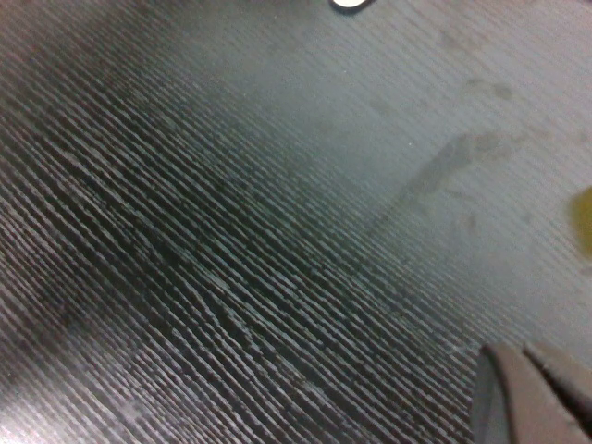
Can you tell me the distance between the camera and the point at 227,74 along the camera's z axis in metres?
0.294

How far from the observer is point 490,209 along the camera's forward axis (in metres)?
0.287

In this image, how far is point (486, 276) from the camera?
0.919ft

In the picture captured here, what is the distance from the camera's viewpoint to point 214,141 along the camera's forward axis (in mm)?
285

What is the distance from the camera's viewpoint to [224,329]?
0.869 feet

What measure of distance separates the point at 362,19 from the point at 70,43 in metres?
0.155

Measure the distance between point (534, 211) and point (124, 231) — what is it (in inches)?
8.09

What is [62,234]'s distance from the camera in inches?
10.77

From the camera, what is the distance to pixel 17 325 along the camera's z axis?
265mm

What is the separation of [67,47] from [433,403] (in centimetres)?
25.7

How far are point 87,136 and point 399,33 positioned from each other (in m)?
0.172

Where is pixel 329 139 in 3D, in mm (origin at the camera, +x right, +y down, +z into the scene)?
(18, -49, 288)

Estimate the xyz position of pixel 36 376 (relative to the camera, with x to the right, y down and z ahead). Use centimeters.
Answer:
(-11.9, 6.5, 26.0)

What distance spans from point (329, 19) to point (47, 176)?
16.8 cm

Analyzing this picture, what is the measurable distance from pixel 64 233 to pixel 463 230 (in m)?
0.197

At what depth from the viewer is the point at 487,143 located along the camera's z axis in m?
0.294

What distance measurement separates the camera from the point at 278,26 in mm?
302

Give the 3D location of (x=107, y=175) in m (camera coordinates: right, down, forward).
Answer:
(-0.093, -0.029, 0.280)
